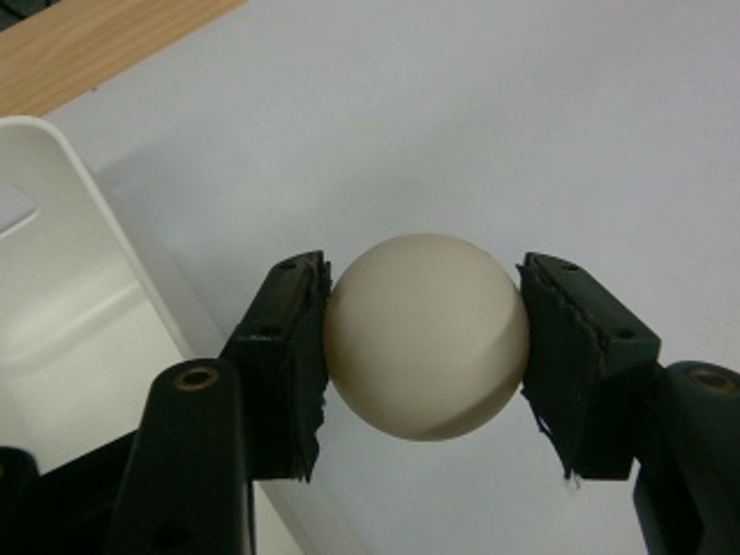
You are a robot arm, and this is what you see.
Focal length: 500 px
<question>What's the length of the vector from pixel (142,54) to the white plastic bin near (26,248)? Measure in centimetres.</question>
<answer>16.5 centimetres</answer>
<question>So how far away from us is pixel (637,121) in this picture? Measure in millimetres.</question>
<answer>262 millimetres</answer>
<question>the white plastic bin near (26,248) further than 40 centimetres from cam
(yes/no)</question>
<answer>no</answer>
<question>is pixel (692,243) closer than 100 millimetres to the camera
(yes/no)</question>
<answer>no</answer>
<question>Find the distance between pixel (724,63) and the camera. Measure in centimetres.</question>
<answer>27.2 centimetres</answer>
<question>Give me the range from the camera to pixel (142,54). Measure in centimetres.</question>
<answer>31.1 centimetres</answer>
